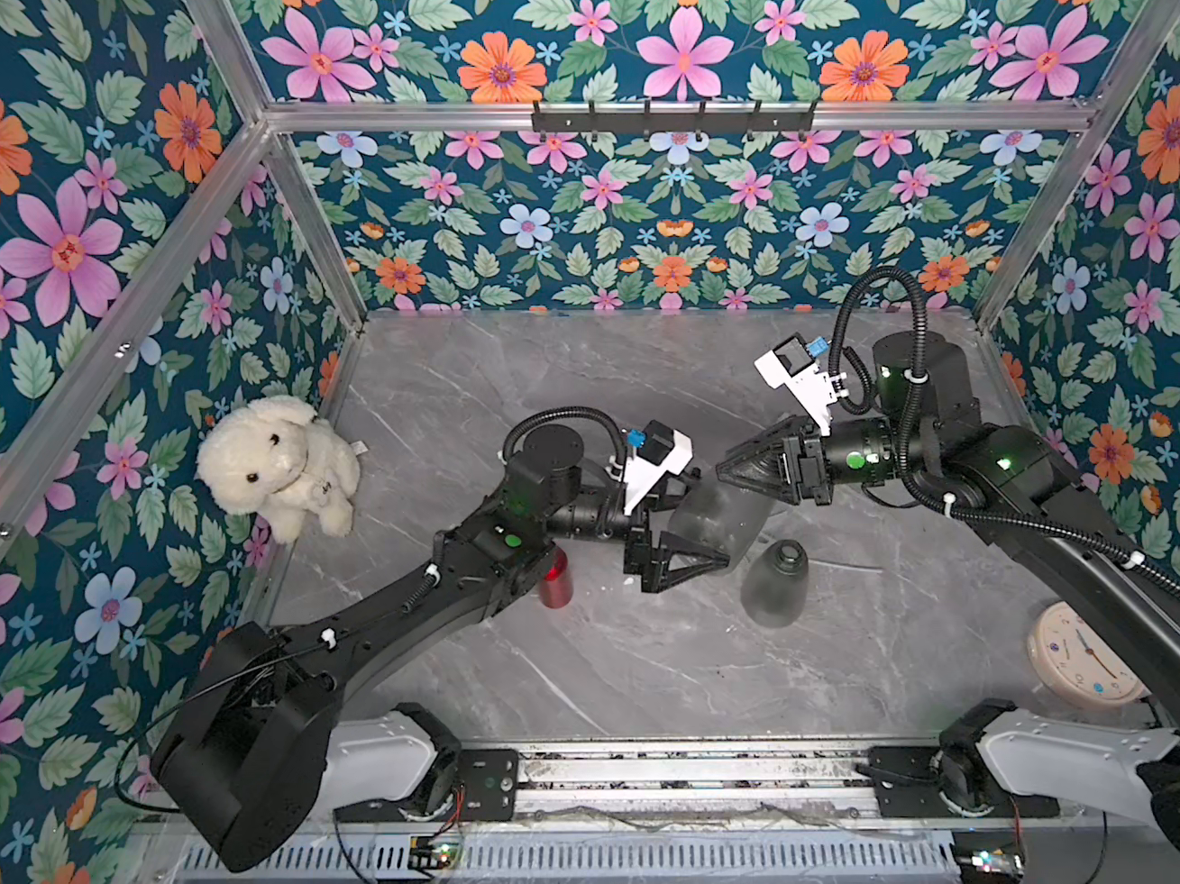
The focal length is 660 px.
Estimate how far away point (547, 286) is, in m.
1.21
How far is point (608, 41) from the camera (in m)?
0.88
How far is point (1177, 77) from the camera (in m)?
0.84
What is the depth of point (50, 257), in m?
0.64
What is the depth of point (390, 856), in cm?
71.4
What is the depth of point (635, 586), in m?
0.91
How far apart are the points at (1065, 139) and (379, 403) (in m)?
1.15
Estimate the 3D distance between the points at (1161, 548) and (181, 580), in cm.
126.0
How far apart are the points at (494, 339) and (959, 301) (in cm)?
87.3
